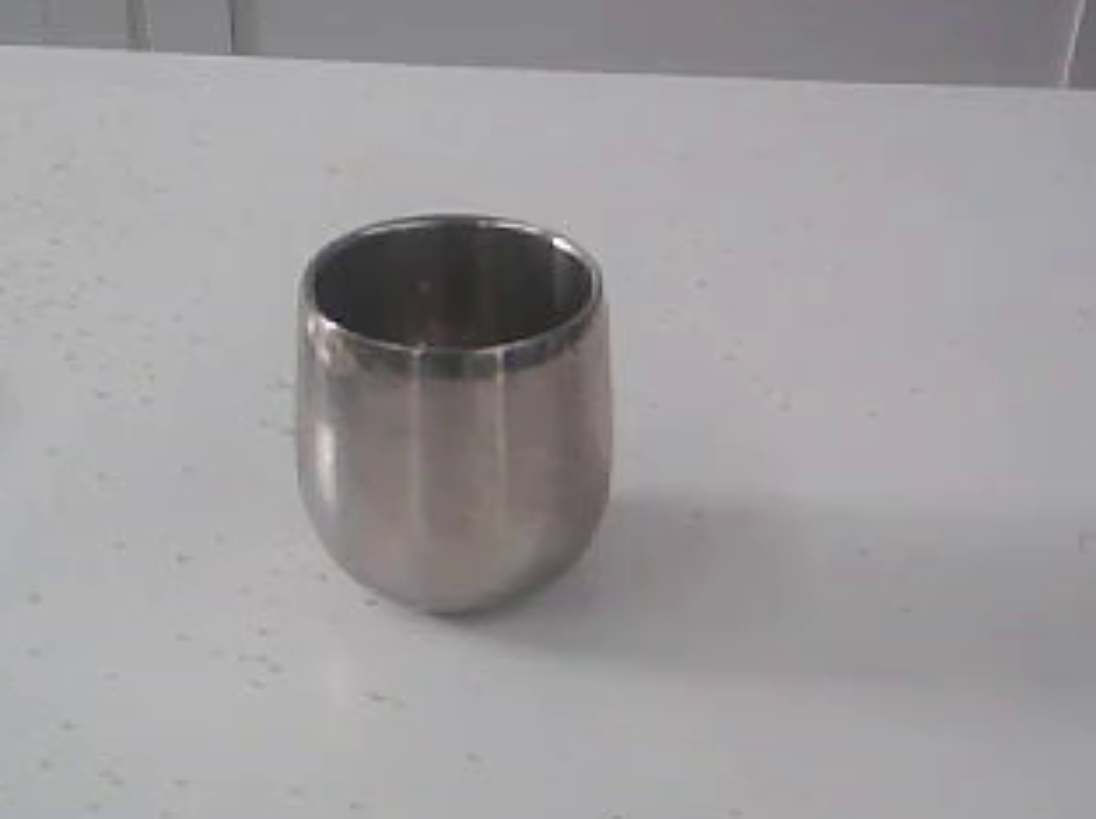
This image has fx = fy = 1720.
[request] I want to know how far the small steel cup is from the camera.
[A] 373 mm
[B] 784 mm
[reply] A
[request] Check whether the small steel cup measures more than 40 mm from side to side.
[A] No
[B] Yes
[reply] B
